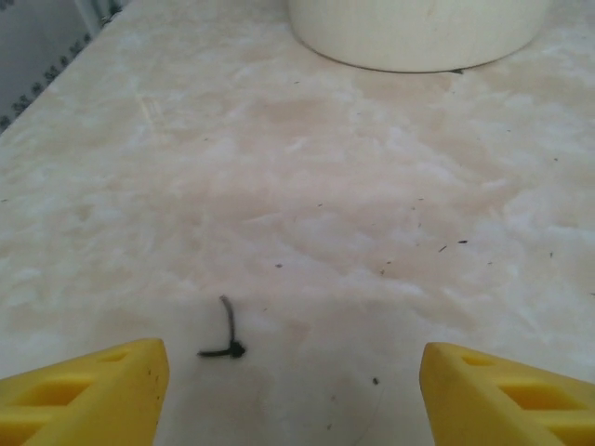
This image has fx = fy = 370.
Is the point at (120,33) more in the foreground than the small dark bent scrap at pixel (237,350)?
A) Yes
B) No
B) No

Estimate how far from the lens the point at (342,299) is.
A) 35 millimeters
B) 59 millimeters
C) 99 millimeters
D) 165 millimeters
D) 165 millimeters

Can you tell if the point at (399,148) is more than 95 millimeters away from the camera?
A) Yes
B) No
A) Yes

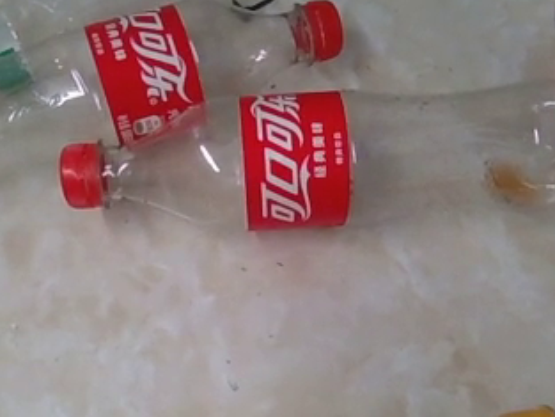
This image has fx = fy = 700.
Estimate how far from the lens the point at (493,228) is.
A) 492 millimeters
B) 348 millimeters
C) 246 millimeters
D) 174 millimeters
B) 348 millimeters

Can you tell if the point at (61,378) is more than 100 millimeters away from the camera?
A) Yes
B) No
A) Yes

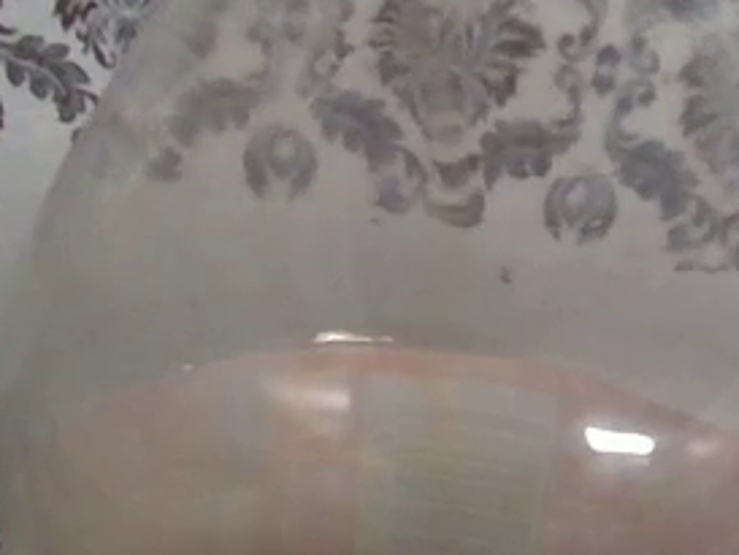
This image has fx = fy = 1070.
Estimate how far from the lens the point at (147,33) is.
A) 282 millimeters
B) 200 millimeters
B) 200 millimeters

Can you tell if the point at (253,239) is more than 390 millimeters away from the camera?
A) No
B) Yes
A) No

